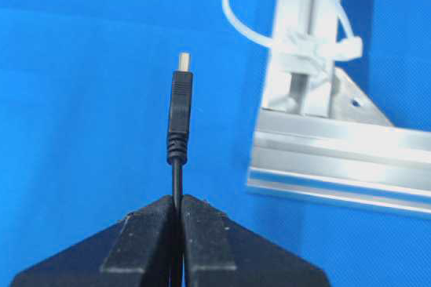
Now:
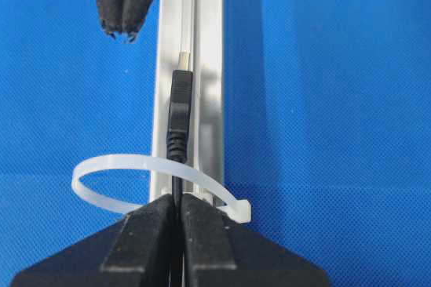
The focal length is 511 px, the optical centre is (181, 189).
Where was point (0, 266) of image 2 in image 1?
[129, 93]
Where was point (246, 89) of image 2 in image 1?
out of view
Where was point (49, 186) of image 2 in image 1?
[173, 36]
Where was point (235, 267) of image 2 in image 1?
on the gripper
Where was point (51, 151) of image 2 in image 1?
[176, 9]
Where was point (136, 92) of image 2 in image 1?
out of view
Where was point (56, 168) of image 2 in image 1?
[180, 22]
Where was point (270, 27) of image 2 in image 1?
out of view
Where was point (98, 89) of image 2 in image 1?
out of view
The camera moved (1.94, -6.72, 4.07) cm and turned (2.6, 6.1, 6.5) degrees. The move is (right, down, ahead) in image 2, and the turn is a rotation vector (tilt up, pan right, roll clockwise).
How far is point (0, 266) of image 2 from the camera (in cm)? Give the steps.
Same point in image 1: (129, 93)
Lens distortion: small
Corrected for the turn = (129, 93) rotated by (-2.6, -6.1, -6.5) degrees = (64, 125)
Shift in y = 125 - 266 = -141 px
Pixels from centre = 125 - 189 = -64 px
Depth = (focal length * move down - pixels from centre * move ahead) / shift = (511 * (-6.72) - (-64) * 4.07) / (-141) = (-3433.92 - (-260.48)) / (-141) = -3173.44 / (-141) = 22.5 cm
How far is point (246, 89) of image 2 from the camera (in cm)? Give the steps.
Same point in image 1: out of view, so can't triangulate
Estimated depth ~ 26.0 cm
